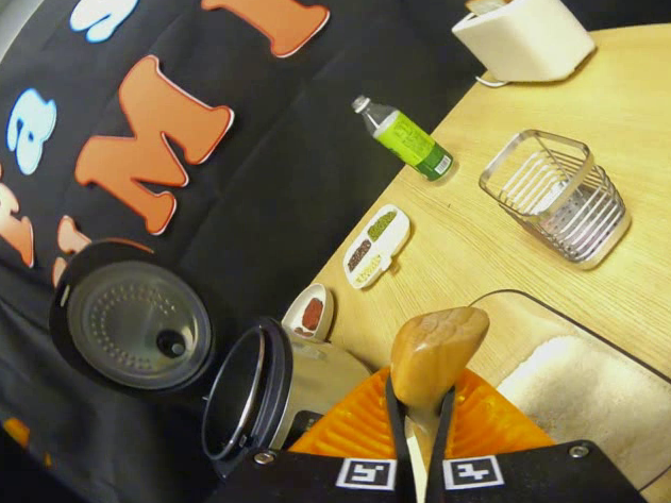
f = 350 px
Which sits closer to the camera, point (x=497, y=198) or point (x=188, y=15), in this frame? Point (x=497, y=198) is in front.
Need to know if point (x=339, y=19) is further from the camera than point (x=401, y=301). yes
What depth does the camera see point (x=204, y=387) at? That's 42.5 centimetres.
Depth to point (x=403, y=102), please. The depth is 68.1 centimetres.
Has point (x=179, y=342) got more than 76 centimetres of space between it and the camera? no
